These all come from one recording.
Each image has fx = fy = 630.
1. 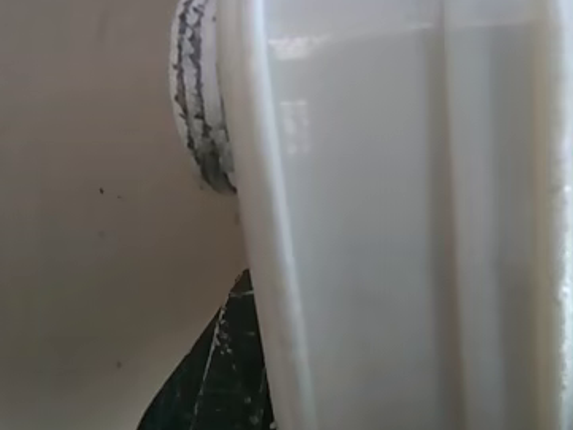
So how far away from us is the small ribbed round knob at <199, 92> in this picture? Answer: Looks like 67 millimeters.
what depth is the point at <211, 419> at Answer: It's about 62 millimeters away.
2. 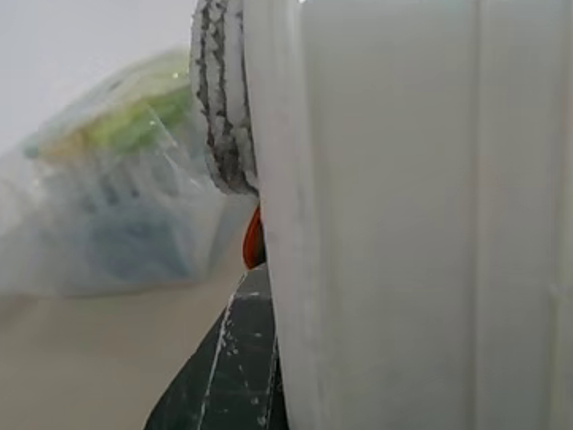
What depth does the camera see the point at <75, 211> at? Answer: Somewhere near 500 millimeters.
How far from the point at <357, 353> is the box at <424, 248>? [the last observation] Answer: Around 11 millimeters, point to point.
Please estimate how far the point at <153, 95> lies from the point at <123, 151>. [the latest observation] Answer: roughly 54 millimeters
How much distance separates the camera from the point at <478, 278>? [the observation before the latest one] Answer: Roughly 56 millimeters.
